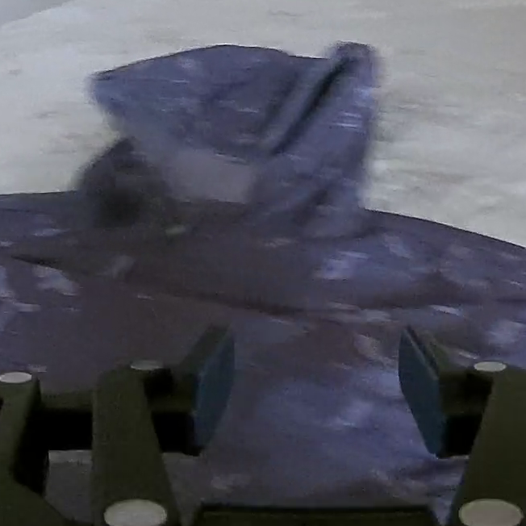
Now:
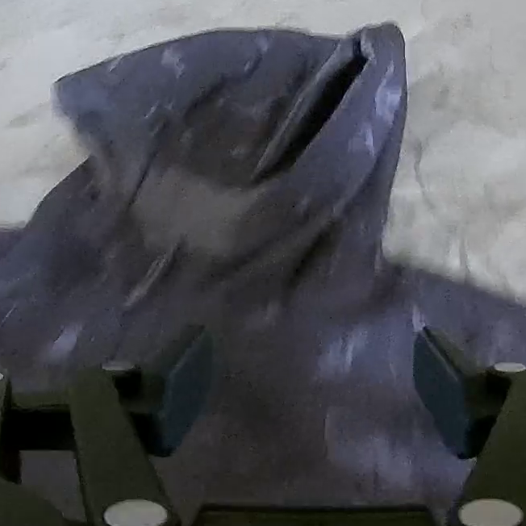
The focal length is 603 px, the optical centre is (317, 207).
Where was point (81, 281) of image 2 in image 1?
[127, 226]
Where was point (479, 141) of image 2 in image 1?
[437, 135]
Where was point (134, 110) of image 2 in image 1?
[158, 103]
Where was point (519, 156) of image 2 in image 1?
[469, 145]
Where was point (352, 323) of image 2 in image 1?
[351, 246]
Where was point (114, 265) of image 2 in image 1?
[154, 214]
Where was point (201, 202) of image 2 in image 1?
[222, 169]
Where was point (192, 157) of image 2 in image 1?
[210, 139]
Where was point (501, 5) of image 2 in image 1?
[451, 37]
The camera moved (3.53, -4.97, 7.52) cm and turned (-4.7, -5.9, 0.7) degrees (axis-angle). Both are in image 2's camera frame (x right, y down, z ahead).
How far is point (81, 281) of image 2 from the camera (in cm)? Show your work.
Match in image 1: (127, 226)
Lens distortion: too large to triangulate
Estimated depth ≈ 26.1 cm
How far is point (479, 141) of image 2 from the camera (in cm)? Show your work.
Match in image 1: (437, 135)
Lens distortion: small
Without the rotation = (437, 135) rotated by (4.7, 5.9, -0.7) degrees = (504, 80)
Parallax in y = 80 - 141 = -61 px
Pixels from centre = 80 - 207 = -127 px
Depth = (focal length · move down - pixels from centre · move ahead) / parallax = (603 · (-4.97) - (-127) · 7.52) / (-61) = (-2996.91 - (-955.04)) / (-61) = -2041.87 / (-61) = 33.5 cm
